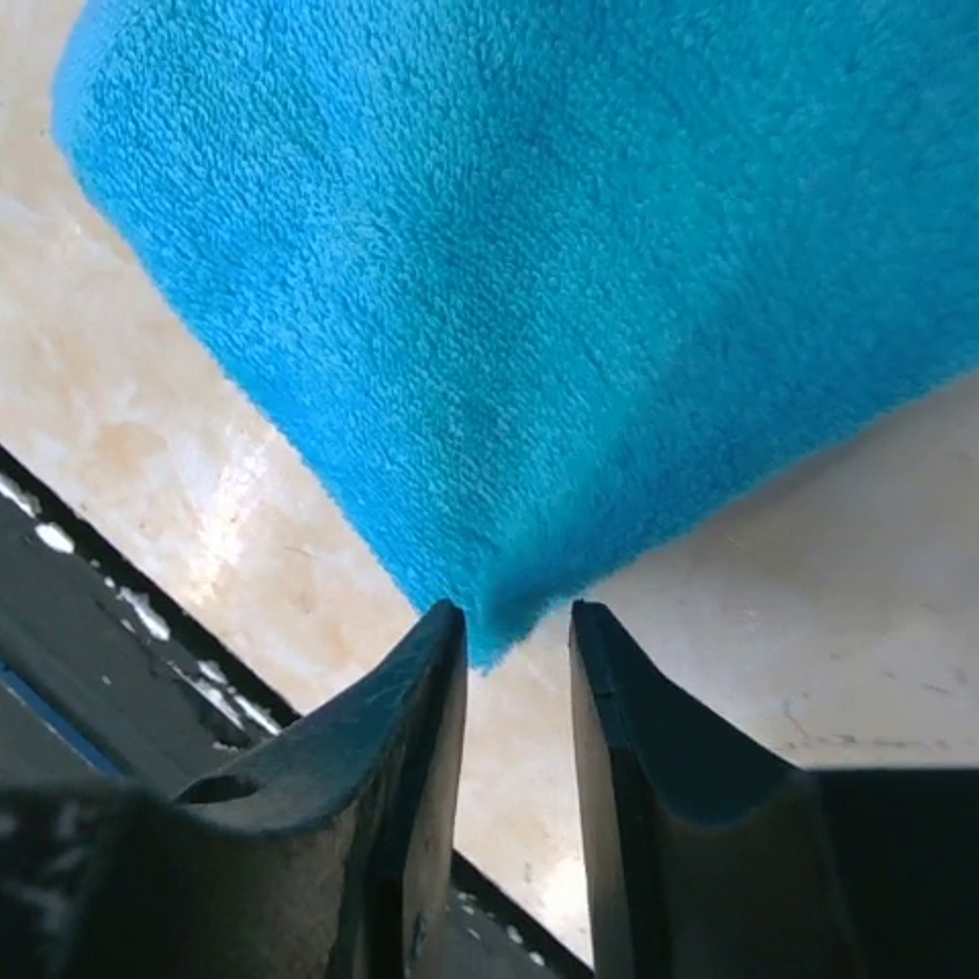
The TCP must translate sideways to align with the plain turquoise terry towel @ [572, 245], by 0.008 m right.
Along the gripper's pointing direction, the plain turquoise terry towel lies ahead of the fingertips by 0.033 m.
